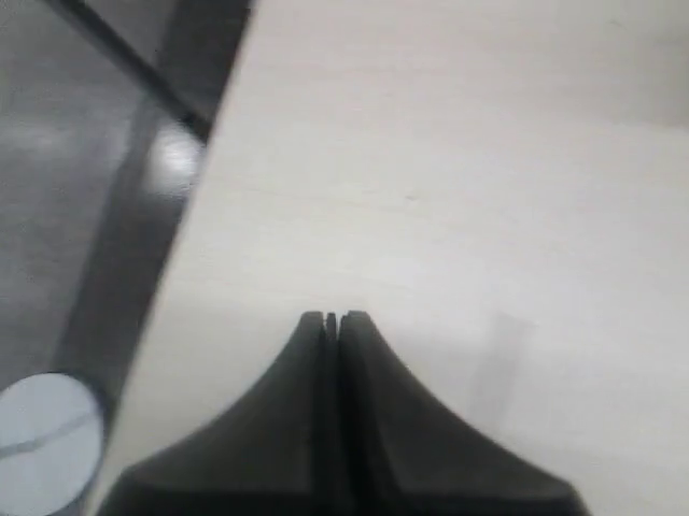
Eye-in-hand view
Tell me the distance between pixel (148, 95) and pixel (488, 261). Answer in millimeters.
~1188 millimeters
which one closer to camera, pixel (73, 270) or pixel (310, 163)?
Pixel (310, 163)
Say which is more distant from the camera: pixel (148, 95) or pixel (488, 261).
Pixel (148, 95)
